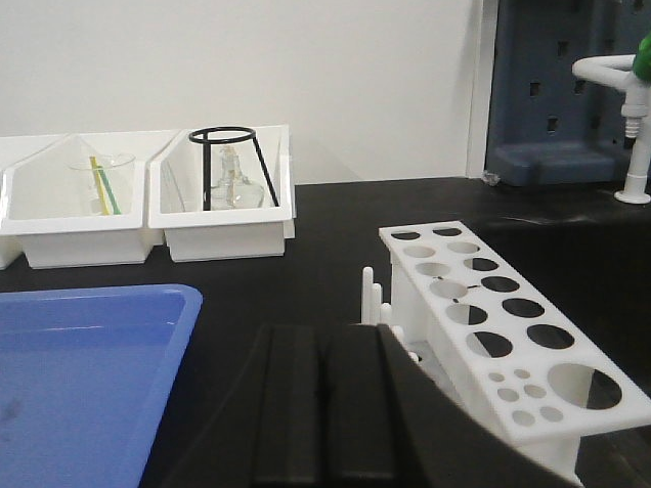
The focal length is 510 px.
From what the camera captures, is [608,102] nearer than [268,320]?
No

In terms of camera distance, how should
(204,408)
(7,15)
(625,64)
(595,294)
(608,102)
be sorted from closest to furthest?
(204,408) → (595,294) → (625,64) → (7,15) → (608,102)

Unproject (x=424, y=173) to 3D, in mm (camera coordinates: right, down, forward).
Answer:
(165, -117, 842)

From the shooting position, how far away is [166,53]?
74.9 cm

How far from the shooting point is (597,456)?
12.54 inches

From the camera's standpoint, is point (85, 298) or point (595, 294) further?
point (595, 294)

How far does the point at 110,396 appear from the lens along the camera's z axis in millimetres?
383

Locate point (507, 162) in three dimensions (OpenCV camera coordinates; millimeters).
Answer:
(268, -121, 749)

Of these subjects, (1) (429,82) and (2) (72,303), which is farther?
(1) (429,82)

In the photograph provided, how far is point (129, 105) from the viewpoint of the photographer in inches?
30.61

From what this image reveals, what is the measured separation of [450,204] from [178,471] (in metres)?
0.69

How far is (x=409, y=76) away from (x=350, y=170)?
173mm

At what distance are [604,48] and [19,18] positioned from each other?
84.6 centimetres

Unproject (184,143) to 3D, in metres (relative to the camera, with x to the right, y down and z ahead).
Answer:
(-0.190, -0.136, 0.685)

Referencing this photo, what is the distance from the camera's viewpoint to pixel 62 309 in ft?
1.51

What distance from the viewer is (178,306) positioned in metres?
0.46

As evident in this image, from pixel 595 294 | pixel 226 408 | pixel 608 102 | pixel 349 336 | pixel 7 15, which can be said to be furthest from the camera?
pixel 608 102

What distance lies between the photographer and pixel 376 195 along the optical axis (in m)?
0.77

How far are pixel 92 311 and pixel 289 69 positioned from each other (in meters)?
0.47

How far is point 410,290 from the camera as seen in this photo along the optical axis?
1.200ft

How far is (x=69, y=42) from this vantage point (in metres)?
0.74

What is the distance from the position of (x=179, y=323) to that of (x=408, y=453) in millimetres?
367

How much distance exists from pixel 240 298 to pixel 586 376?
333mm
